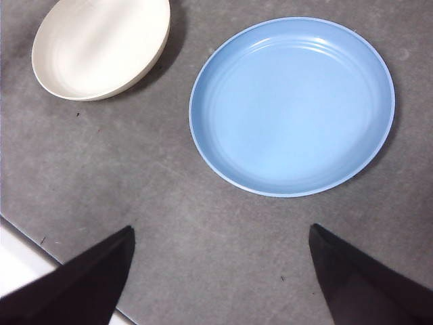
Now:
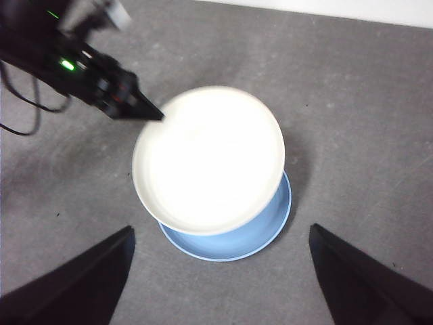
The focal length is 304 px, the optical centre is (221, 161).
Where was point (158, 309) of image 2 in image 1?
[188, 242]
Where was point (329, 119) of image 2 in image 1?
out of view
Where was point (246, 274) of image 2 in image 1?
[307, 215]
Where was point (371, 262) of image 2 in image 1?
on the gripper
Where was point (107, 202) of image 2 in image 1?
[133, 103]
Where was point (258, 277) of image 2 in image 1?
[324, 222]
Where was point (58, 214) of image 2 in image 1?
[78, 114]
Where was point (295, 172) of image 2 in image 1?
[402, 75]
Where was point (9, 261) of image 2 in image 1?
[25, 164]
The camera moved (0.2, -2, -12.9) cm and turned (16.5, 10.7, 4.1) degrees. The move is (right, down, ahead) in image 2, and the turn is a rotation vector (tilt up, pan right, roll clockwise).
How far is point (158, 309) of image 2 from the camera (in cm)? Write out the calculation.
Same point in image 1: (188, 242)
Lens distortion: small
With the camera's turn undone = (188, 242) rotated by (-16.5, -10.7, -4.1) degrees = (130, 358)
Parallax in y = 358 - 309 = 49 px
Pixels from centre = 358 - 161 = 197 px
Depth = (focal length × move down - pixels from centre × move ahead) / parallax = (304 × (-2) - 197 × (-12.9)) / 49 = (-608 - (-2541.3)) / 49 = 1933.3 / 49 = 39.5 cm
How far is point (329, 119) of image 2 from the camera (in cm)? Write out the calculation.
Same point in image 1: out of view, so can't triangulate
Depth by eye ≈ 53.3 cm
